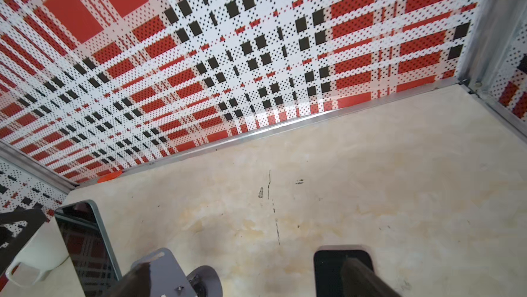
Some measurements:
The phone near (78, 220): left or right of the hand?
left
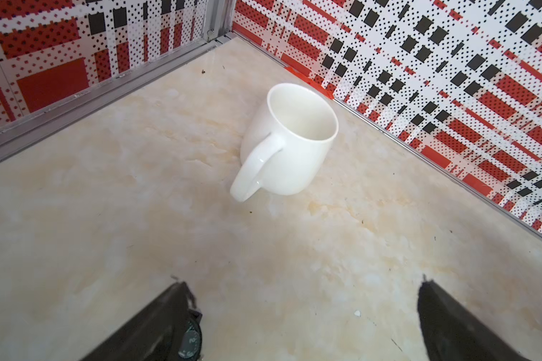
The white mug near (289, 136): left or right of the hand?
left
